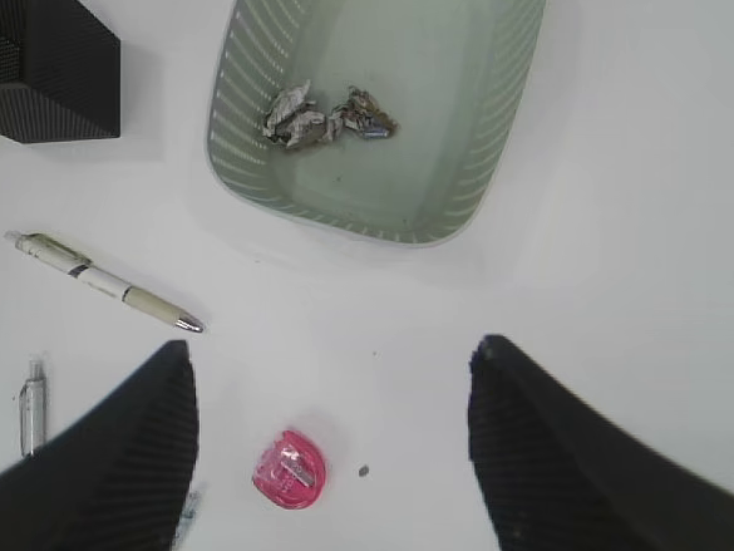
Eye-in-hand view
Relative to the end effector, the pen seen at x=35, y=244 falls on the left.
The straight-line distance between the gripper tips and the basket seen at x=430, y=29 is 33.3 cm.
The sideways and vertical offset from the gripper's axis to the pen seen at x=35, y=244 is 18.9 cm to the left and 10.7 cm down.
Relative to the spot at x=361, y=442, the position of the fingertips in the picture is higher.
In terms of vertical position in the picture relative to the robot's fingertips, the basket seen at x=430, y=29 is further up.
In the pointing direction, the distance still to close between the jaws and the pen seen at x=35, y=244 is 27.3 cm.
